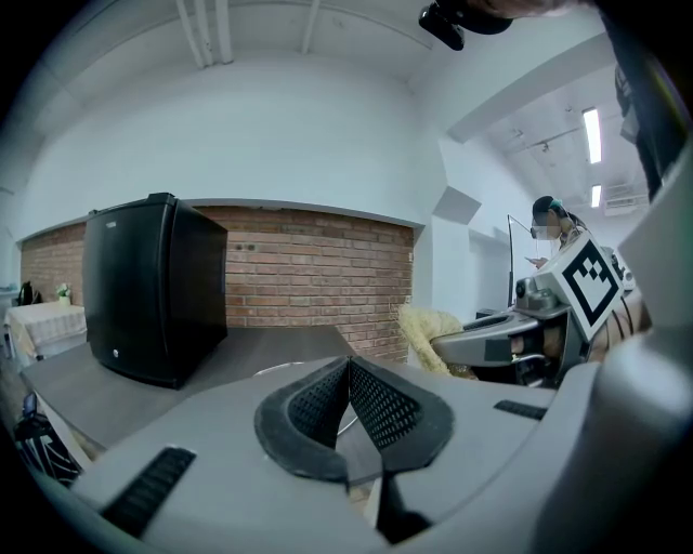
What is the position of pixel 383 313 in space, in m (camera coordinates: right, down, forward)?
(0.242, 0.253, 1.072)

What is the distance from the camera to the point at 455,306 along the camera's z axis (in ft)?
3.303

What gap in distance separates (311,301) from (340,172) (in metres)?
0.759

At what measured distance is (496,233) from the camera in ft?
4.352

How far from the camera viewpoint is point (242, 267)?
0.801 meters

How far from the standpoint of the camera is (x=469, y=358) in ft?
0.385

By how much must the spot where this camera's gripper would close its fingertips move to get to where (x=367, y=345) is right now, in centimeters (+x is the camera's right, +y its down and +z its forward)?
(12.3, 41.2, 92.2)

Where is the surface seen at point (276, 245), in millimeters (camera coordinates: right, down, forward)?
(-398, -172, 862)

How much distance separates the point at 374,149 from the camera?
2.982 feet

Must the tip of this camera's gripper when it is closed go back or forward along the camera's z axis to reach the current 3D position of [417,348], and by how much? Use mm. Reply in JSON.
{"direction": "forward", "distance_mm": 23}

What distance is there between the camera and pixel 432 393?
53mm

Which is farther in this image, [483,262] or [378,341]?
[483,262]

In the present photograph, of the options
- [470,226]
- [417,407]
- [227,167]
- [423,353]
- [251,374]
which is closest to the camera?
[417,407]

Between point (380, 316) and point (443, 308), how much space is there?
1.390 feet

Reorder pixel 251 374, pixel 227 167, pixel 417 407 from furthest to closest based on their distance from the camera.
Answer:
1. pixel 227 167
2. pixel 251 374
3. pixel 417 407

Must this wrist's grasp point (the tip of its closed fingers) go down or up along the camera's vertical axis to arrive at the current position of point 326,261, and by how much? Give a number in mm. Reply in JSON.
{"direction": "up", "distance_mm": 139}

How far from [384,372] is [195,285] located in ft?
1.872

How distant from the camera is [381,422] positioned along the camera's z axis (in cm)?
6.4

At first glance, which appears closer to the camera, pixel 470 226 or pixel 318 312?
pixel 318 312

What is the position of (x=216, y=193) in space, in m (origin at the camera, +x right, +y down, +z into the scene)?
(-0.653, -0.411, 0.628)

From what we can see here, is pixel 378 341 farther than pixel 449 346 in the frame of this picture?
Yes

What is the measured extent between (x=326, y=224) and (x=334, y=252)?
17.7 centimetres

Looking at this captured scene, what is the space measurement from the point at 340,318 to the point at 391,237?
644mm

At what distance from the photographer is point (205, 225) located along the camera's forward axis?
1.371ft

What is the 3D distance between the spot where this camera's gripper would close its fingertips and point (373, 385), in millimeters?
35

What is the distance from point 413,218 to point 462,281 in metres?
0.587

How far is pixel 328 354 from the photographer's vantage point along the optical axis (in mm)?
584
